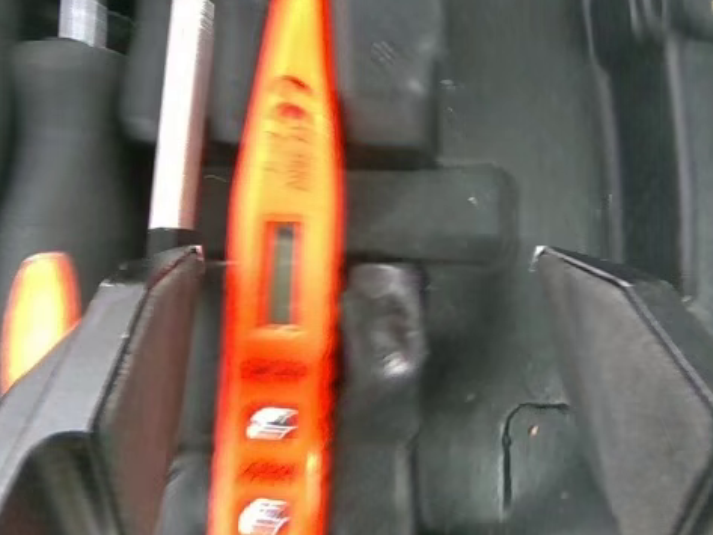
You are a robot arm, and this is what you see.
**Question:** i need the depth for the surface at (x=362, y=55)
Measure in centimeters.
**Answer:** 10.1

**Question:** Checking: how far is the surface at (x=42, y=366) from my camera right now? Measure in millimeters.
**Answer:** 72

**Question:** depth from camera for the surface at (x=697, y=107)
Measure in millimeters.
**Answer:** 97

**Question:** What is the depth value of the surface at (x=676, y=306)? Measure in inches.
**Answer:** 3.4

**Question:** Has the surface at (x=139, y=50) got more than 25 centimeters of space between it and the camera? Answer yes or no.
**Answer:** no

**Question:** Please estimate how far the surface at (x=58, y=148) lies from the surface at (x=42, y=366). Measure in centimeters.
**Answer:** 4.7

